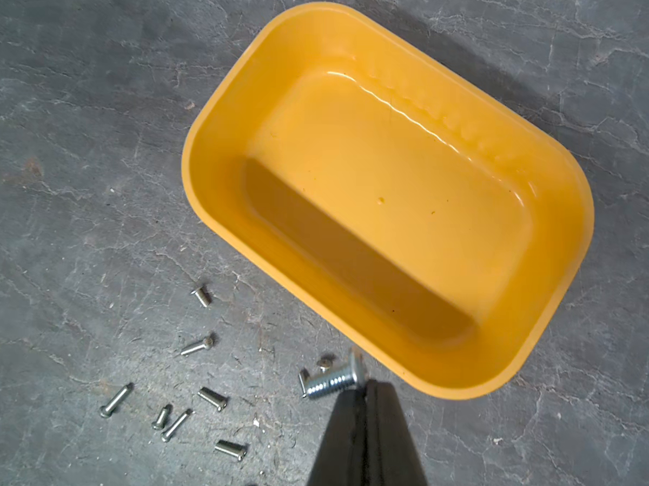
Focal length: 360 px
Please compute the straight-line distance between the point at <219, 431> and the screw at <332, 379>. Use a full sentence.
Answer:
The distance from the point at <219, 431> to the screw at <332, 379> is 9.4 centimetres.
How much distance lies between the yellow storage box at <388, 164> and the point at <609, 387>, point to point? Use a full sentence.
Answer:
Measured point to point, the yellow storage box at <388, 164> and the point at <609, 387> are 22.7 centimetres apart.
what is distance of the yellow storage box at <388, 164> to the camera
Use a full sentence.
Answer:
The yellow storage box at <388, 164> appears at a camera distance of 28.5 centimetres.
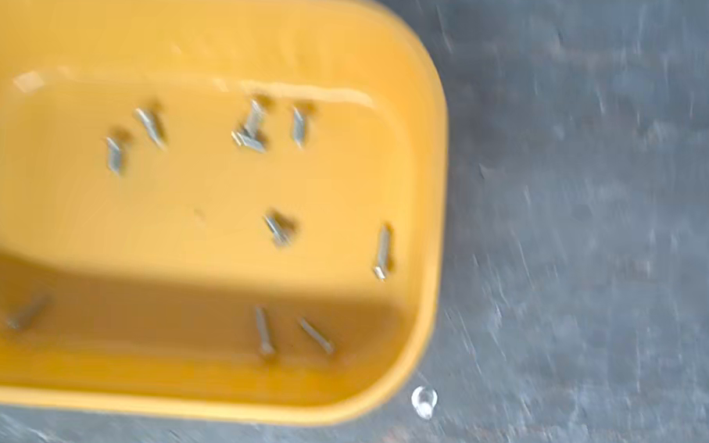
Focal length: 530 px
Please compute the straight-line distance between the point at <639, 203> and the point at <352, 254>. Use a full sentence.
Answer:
The distance from the point at <639, 203> to the point at <352, 254> is 15.6 centimetres.
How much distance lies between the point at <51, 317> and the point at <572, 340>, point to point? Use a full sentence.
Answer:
Measured point to point, the point at <51, 317> and the point at <572, 340> are 27.1 centimetres apart.
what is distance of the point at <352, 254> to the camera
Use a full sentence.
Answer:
The point at <352, 254> appears at a camera distance of 27.7 centimetres.
